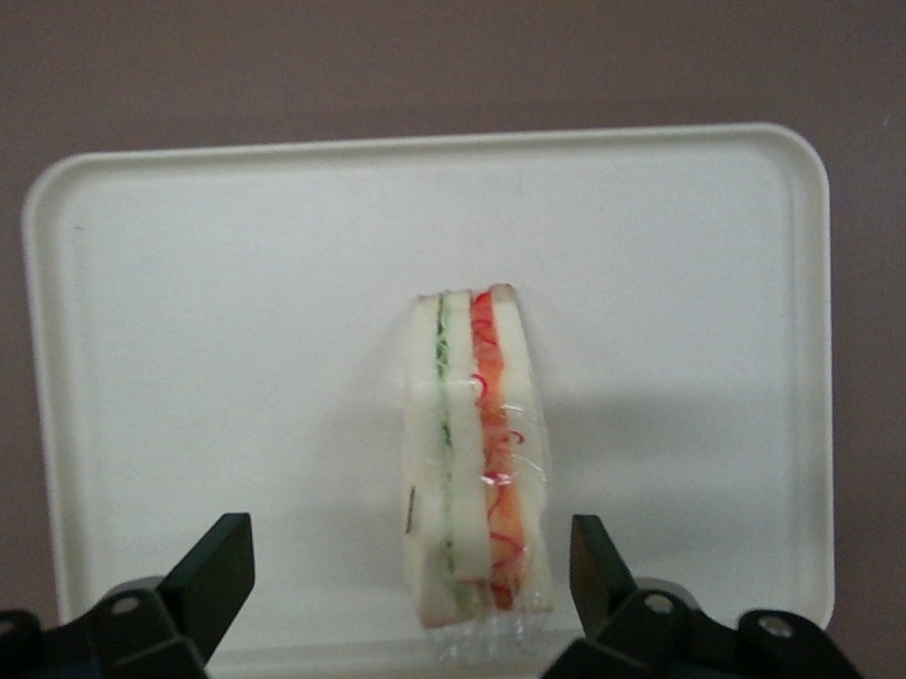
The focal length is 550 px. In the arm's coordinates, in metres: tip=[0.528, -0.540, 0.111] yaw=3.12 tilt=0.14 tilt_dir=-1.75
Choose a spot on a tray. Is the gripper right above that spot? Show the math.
Tray: at (221, 293)
Spot straight below the gripper: (420, 490)
Error right in the image: about -0.100 m
Error up in the image: about 0.077 m
Image right, in the arm's axes = (cos(yaw), sin(yaw)) = (cos(3.12), sin(3.12)) = (-1.000, 0.022)
Image up, in the arm's axes = (-sin(yaw), cos(yaw)) = (-0.022, -1.000)
Move = error right * image right + error up * image up = -0.100 * (-1.000, 0.022) + 0.077 * (-0.022, -1.000) = (0.098, -0.079) m
Goal = tip + move = (0.528, -0.540) + (0.098, -0.079) = (0.626, -0.619) m
Distance to move = sqrt(0.098^2 + (-0.079)^2) = 0.126 m
Lined up (within 0.02 m)? 0.126 >= 0.02, so no
